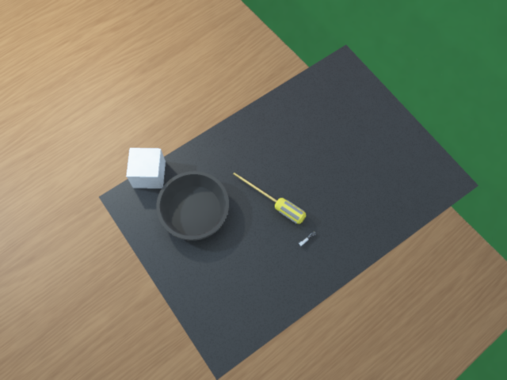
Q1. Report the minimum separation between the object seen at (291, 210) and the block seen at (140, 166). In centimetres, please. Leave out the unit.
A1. 10.2

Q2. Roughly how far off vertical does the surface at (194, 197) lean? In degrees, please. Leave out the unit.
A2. 90

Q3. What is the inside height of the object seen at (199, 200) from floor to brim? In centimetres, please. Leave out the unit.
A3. 2.5

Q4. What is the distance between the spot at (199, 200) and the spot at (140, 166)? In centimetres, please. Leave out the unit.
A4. 9.6

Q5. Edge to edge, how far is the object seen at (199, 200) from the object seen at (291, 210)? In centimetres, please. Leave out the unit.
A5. 2.8

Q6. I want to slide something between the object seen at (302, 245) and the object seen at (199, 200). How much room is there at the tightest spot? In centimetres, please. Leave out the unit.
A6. 10.6

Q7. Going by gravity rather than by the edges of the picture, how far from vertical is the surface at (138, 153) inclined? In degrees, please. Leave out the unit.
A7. 90

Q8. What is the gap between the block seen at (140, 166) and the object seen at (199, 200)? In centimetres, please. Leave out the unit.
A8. 0.8

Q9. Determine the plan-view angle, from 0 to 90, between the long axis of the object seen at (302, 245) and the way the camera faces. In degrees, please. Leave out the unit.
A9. 49

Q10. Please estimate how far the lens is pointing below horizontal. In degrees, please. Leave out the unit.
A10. 68

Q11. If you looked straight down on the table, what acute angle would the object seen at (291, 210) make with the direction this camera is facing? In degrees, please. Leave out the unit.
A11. 55

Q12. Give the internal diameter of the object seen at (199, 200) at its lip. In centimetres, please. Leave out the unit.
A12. 9.2

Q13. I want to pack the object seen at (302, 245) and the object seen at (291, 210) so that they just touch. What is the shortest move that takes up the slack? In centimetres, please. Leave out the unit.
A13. 1.9

